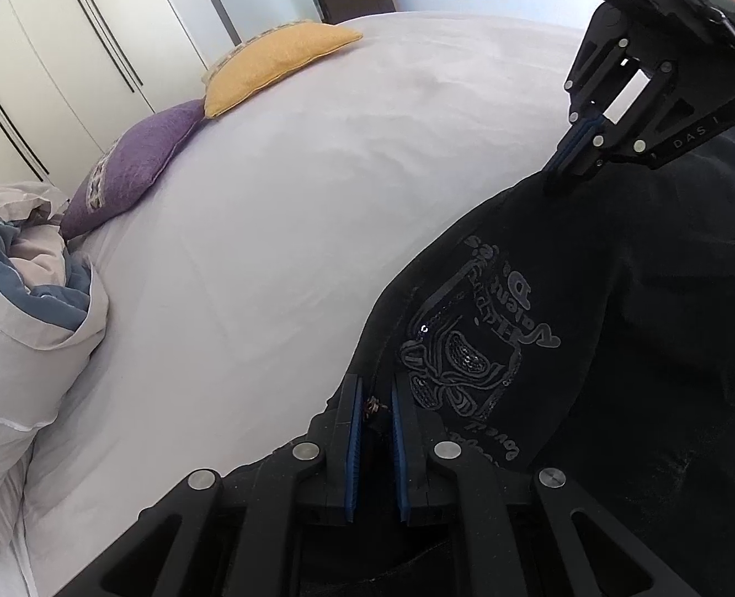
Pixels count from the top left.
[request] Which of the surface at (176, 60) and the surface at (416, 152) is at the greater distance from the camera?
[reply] The surface at (176, 60).
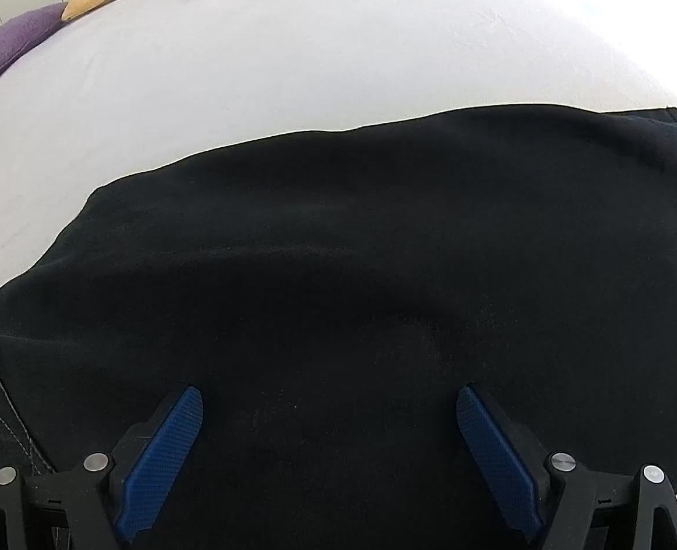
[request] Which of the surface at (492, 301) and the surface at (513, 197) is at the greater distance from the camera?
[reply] The surface at (513, 197).
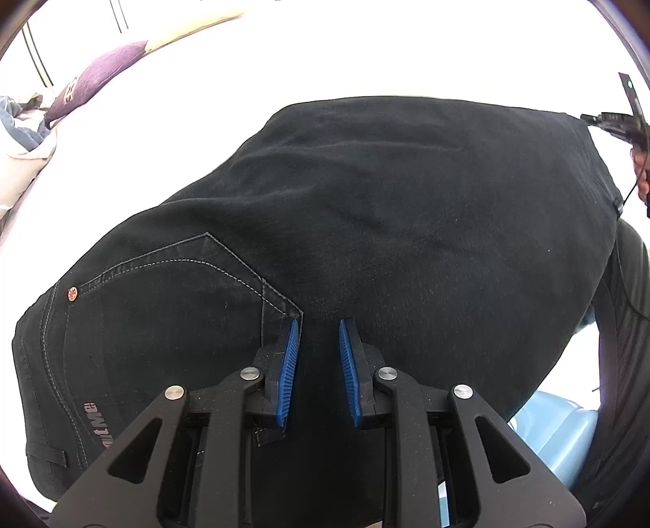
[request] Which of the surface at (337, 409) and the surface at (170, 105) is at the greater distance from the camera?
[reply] The surface at (170, 105).
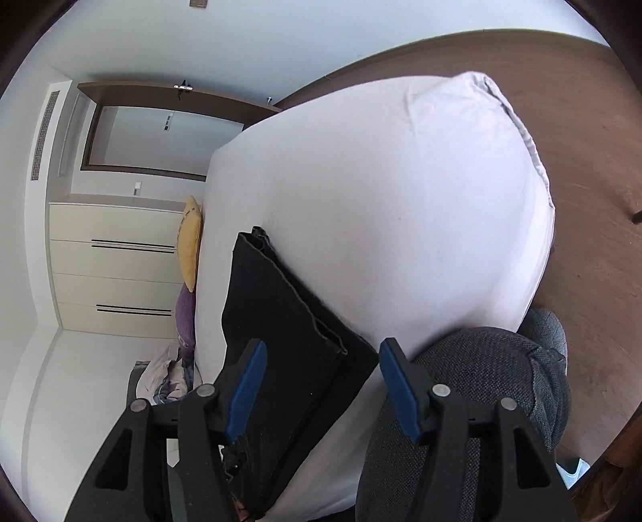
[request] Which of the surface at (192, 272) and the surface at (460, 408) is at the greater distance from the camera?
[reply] The surface at (192, 272).
